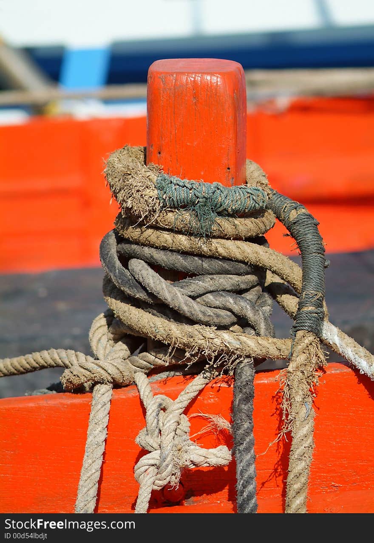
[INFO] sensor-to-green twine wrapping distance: 92 cm
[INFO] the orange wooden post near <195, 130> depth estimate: 95 cm
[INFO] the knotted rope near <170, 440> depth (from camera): 92 cm
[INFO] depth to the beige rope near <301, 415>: 92 cm
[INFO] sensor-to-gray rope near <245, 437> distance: 92 cm
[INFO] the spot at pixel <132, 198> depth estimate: 93 cm
